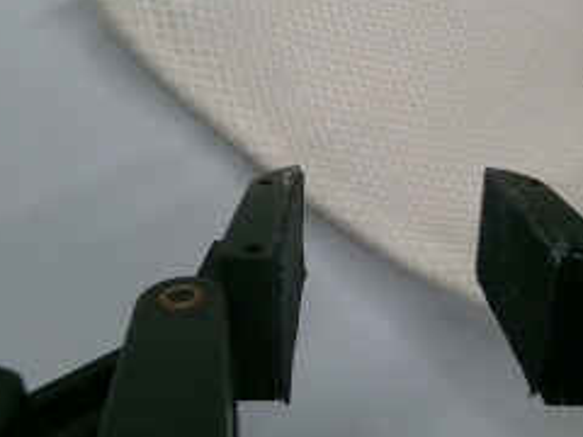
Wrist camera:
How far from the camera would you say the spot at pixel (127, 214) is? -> 156 mm
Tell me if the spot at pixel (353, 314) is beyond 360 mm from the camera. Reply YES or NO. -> NO
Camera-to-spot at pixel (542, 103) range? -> 202 mm
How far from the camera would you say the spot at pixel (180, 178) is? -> 162 mm
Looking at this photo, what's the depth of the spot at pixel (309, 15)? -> 191 mm
